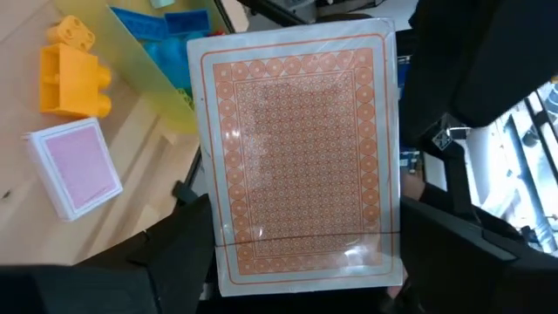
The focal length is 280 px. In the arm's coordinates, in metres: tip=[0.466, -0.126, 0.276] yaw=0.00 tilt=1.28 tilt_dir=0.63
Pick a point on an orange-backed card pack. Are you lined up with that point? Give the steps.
Orange-backed card pack: pixel (301, 148)
Where the gripper would land if lowered vertically: left of the image
Gap right in the image ≈ -0.021 m (as if seen from straight overhead; perspective puts the point's pixel right of the landing spot)
Gap up in the image ≈ 0.018 m
Image right, in the arm's axes = (cos(yaw), sin(yaw)) = (cos(0.00), sin(0.00)) = (1.000, 0.000)
Image up, in the arm's axes = (-sin(yaw), cos(yaw)) = (0.000, 1.000)
Move = gap right · image right + gap up · image up = -0.021 · (1.000, 0.000) + 0.018 · (0.000, 1.000) = (-0.021, 0.018) m
New position = tip + move = (0.466, -0.126) + (-0.021, 0.018) = (0.445, -0.108) m
Distance to move = √((-0.021)² + 0.018²) = 0.028 m
Lined up (within 0.02 m)? 0.028 ≥ 0.02, so no
